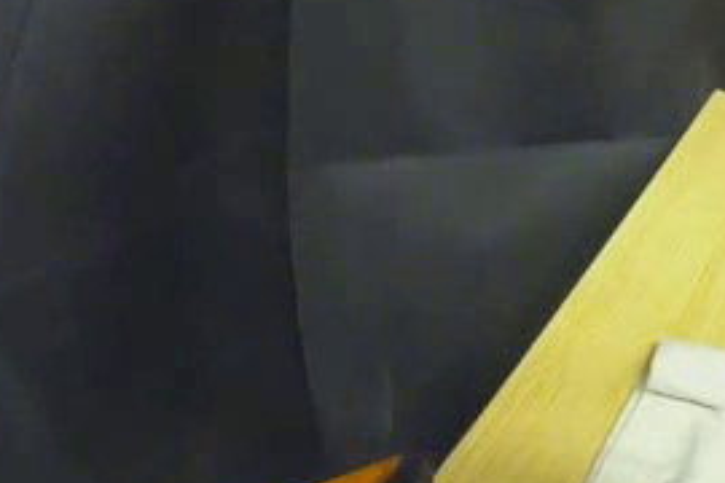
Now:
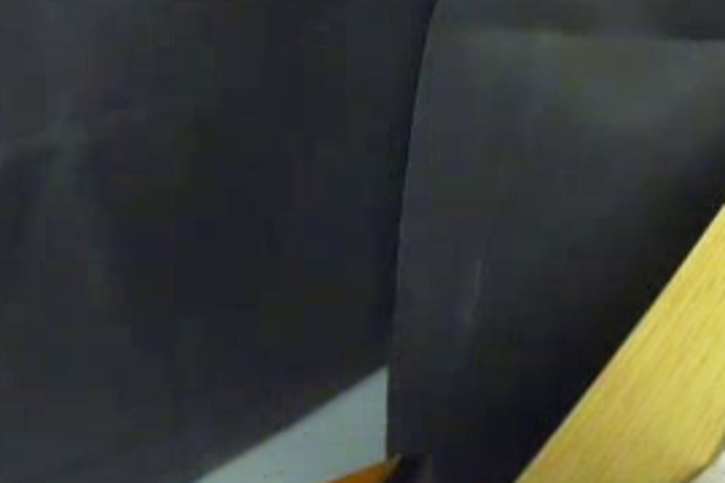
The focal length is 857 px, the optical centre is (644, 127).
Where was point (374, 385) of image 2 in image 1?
out of view
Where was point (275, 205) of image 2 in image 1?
[179, 341]
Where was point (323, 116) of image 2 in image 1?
[207, 256]
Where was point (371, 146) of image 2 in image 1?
[261, 277]
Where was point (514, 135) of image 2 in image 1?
[390, 253]
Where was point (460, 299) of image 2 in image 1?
[377, 411]
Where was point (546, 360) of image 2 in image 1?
hidden
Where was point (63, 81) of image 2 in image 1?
out of view
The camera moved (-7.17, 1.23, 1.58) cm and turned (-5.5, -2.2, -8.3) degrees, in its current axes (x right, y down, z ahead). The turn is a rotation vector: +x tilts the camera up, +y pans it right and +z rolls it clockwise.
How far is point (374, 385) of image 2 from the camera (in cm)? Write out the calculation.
Same point in image 1: out of view, so can't triangulate
Estimated depth ~ 66.3 cm
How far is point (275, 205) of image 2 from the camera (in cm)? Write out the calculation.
Same point in image 1: (179, 341)
Lens distortion: too large to triangulate
Estimated depth ~ 47.9 cm
